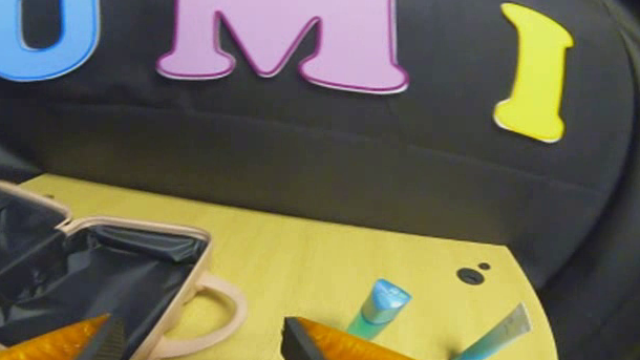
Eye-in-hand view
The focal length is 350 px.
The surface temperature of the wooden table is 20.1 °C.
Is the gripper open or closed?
The gripper is open.

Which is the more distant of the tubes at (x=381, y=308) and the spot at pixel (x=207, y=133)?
the spot at pixel (x=207, y=133)

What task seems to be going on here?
Packing items into a case

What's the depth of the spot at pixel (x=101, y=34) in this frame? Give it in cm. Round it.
approximately 41 centimeters

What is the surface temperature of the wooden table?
20.1 °C

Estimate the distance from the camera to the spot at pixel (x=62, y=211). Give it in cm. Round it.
approximately 38 centimeters

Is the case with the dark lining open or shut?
Open

